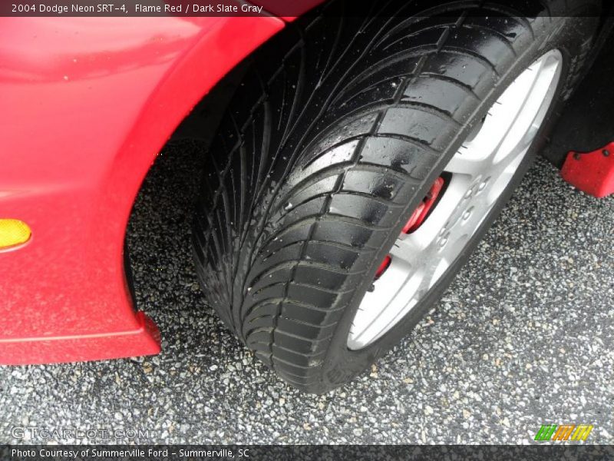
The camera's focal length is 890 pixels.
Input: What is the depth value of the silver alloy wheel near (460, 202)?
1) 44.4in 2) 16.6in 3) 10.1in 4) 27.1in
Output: 1
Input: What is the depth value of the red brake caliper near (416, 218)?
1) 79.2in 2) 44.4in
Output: 2
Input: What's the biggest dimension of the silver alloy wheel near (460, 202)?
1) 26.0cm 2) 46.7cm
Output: 2
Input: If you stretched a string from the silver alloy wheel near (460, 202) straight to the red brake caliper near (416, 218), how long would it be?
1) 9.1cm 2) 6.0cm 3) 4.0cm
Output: 2
